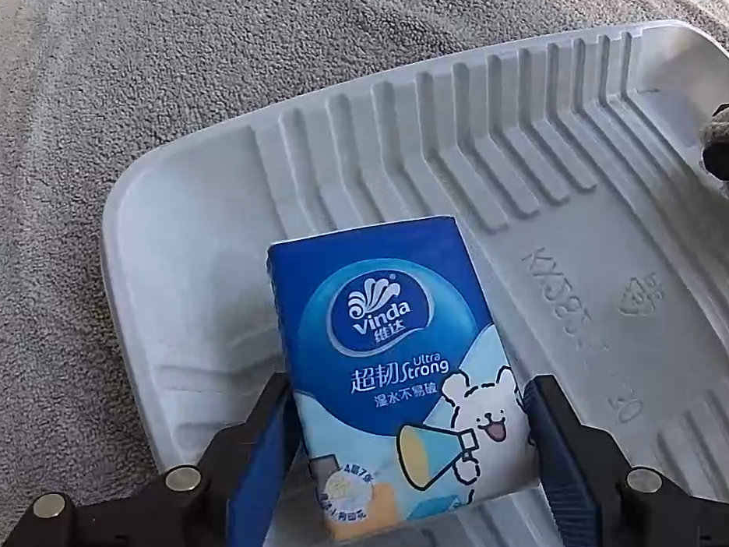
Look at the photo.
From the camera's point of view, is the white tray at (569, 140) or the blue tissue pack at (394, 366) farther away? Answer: white tray
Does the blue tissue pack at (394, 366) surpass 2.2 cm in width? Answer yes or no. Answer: yes
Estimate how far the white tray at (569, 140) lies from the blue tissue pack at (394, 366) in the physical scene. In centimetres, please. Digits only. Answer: 12.5
